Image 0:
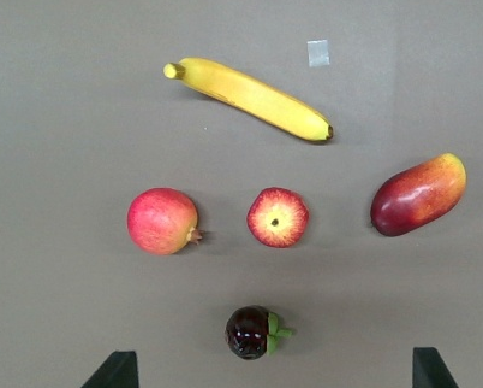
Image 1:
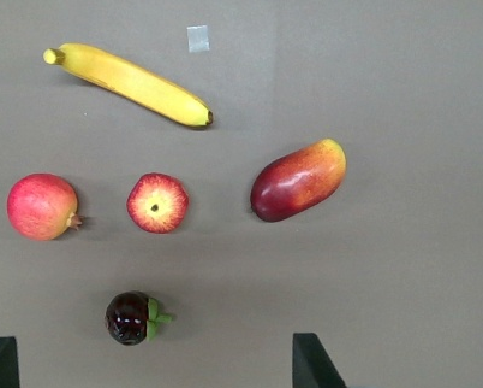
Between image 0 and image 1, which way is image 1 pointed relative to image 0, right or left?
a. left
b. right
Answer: b. right
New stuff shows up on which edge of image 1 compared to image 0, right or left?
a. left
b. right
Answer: b. right
